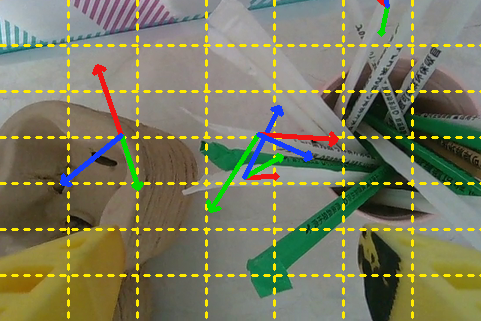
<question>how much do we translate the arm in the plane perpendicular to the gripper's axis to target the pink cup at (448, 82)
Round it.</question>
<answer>Right 12 cm / up 0 cm.</answer>
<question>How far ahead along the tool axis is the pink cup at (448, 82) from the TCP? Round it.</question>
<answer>11 cm.</answer>
